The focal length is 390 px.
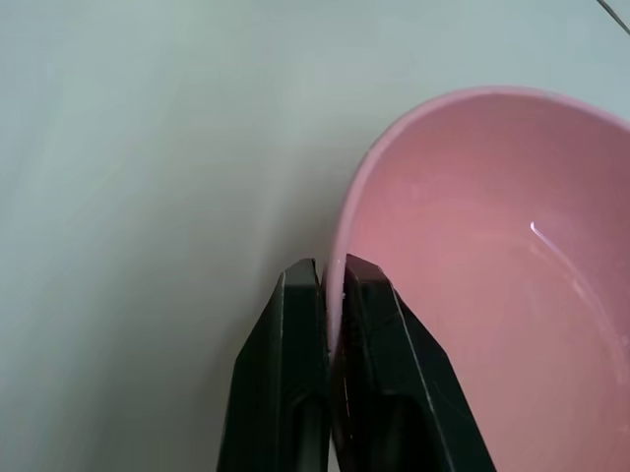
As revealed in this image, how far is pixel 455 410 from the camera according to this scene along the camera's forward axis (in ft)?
0.192

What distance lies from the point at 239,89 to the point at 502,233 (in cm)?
11.9

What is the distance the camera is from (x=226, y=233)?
136 mm

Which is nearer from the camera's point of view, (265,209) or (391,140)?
(391,140)

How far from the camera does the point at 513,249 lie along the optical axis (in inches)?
5.54

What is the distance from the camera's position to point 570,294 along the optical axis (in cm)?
14.2

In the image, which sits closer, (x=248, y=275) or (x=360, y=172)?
(x=360, y=172)

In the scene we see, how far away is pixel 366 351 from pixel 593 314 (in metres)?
0.124

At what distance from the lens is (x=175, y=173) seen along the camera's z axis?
5.65 inches

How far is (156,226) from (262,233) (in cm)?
3.6

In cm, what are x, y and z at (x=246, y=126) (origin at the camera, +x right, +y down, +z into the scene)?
(-2.6, -4.4, 15.7)

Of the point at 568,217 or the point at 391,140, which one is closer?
the point at 391,140

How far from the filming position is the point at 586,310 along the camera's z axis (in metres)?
0.142

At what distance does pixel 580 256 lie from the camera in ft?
0.465

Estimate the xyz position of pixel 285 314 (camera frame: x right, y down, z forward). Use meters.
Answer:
(-0.004, 0.013, 0.067)

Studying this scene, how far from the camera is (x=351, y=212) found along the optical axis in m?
0.077

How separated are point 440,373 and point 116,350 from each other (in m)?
0.098

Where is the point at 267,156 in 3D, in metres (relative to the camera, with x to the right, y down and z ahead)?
(-0.017, -0.031, 0.152)

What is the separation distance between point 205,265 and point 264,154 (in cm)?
5.0

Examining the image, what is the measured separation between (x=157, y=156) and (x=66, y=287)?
56mm

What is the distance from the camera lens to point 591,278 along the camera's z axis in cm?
14.2
